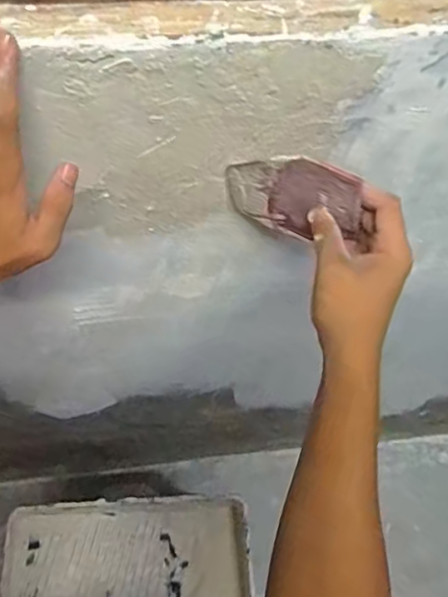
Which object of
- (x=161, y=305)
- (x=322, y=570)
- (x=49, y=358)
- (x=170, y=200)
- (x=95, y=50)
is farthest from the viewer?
(x=49, y=358)

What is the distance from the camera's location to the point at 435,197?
49.6cm

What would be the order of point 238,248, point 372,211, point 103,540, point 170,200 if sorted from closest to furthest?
point 372,211 → point 170,200 → point 238,248 → point 103,540

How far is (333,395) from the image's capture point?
392 mm

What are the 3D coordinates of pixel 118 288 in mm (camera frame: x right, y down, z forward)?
(-110, -11, 573)

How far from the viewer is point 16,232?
350 mm

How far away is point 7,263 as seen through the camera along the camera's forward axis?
356mm

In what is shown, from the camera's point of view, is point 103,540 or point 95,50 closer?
point 95,50

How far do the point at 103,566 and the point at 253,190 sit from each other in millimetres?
634

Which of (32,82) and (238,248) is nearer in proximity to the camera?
(32,82)

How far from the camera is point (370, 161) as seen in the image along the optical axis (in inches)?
17.28

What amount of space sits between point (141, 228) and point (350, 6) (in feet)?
0.772

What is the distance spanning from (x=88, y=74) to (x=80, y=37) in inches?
0.90

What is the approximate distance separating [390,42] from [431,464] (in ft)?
3.975

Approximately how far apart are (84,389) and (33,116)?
1.751ft

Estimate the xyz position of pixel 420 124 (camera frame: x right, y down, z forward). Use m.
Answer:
(0.144, -0.128, 0.408)

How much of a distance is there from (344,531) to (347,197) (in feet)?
0.745

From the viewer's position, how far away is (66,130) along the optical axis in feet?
1.186

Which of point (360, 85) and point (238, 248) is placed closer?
point (360, 85)

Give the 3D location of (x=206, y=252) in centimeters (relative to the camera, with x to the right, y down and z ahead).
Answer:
(-1.7, -4.5, 53.5)

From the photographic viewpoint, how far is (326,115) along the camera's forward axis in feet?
1.256

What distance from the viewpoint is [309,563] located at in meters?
0.363

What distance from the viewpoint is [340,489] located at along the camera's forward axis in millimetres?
376
